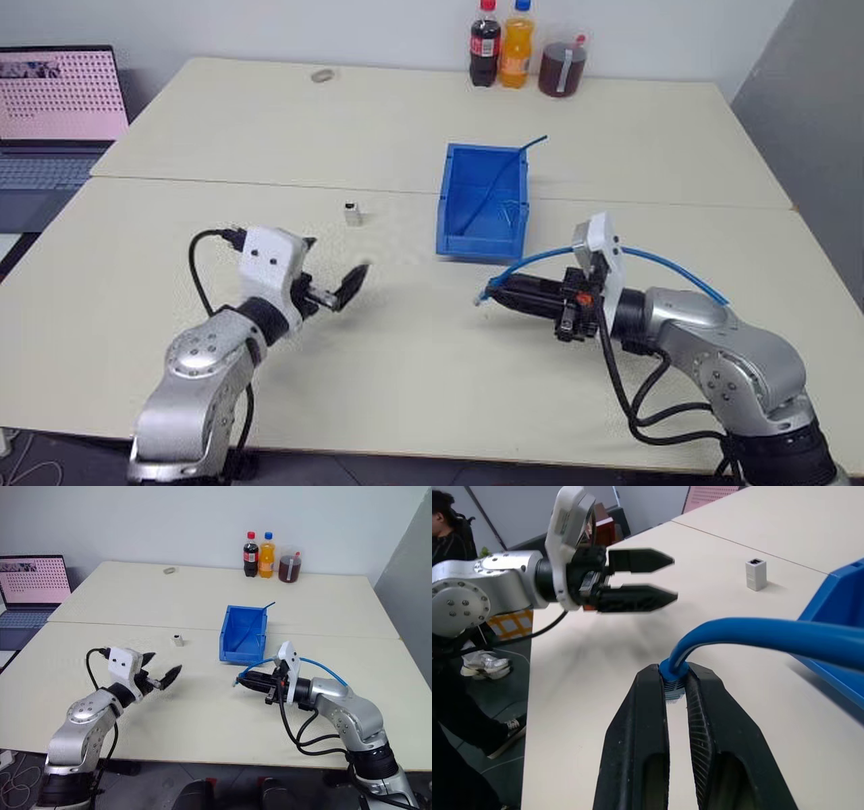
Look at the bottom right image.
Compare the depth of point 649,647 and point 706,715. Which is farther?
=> point 649,647
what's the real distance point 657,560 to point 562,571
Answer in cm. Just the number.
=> 10.4
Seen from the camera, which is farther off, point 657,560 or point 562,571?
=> point 657,560
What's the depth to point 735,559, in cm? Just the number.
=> 41.0
